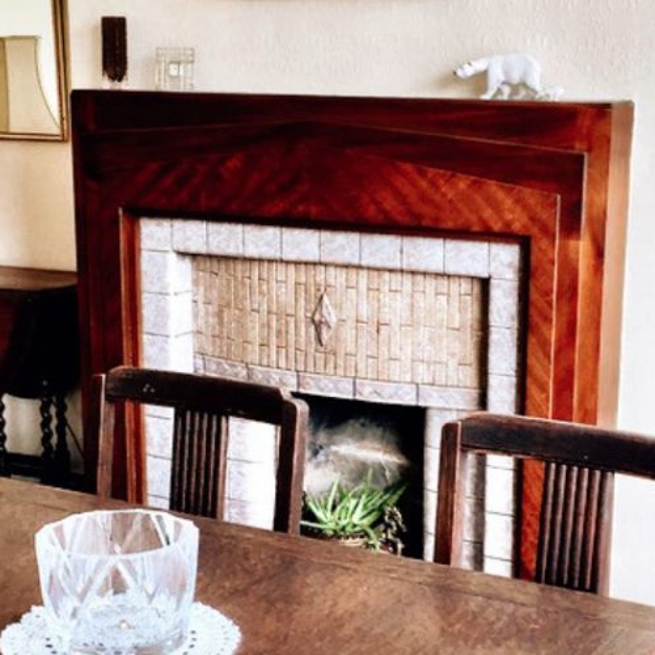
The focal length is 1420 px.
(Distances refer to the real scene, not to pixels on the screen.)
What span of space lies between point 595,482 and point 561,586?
151 millimetres

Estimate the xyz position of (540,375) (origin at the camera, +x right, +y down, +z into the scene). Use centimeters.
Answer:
(47, 11, 316)

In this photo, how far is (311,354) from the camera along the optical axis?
11.4ft

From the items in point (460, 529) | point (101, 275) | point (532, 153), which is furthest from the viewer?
point (101, 275)

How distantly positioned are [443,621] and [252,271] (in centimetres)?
193

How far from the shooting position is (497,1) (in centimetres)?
331

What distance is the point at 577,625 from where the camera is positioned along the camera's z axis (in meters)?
1.69

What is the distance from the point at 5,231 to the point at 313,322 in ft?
4.39

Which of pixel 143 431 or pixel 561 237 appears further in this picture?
pixel 143 431

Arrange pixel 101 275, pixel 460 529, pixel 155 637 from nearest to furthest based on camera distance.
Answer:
pixel 155 637 < pixel 460 529 < pixel 101 275

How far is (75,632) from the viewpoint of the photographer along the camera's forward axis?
1574 millimetres

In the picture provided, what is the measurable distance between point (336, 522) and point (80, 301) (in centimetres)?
88

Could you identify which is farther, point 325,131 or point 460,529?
point 325,131

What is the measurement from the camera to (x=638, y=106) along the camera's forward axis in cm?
317

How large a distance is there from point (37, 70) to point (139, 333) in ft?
3.24

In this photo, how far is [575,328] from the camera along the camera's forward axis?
3.11 meters

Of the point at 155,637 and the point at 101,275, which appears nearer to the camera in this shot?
the point at 155,637

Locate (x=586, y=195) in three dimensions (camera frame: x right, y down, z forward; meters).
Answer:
(0.55, -0.28, 3.04)

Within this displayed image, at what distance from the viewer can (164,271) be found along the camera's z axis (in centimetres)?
361

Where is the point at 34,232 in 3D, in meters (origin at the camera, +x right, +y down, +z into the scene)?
(-0.89, -0.29, 4.31)

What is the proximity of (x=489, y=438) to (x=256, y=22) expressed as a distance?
73.8 inches

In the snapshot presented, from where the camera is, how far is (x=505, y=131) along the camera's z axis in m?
3.10

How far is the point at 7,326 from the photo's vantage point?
3883mm
